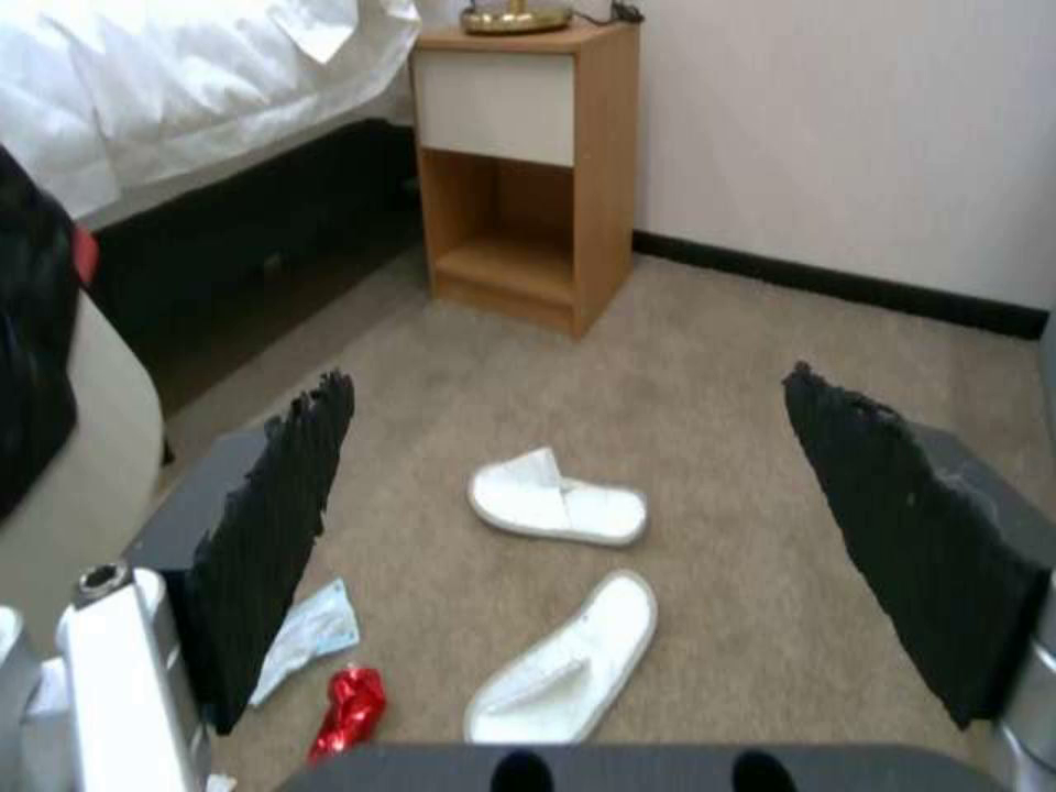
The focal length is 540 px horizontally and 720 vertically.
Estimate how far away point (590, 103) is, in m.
1.010
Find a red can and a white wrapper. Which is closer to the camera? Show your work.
Red can: at (350, 710), depth ≈ 57.8 cm
White wrapper: at (309, 631), depth ≈ 68.0 cm
Compare the depths: 57.8 < 68.0
Closer to the camera: red can
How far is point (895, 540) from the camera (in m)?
0.089
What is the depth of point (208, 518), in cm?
7.5
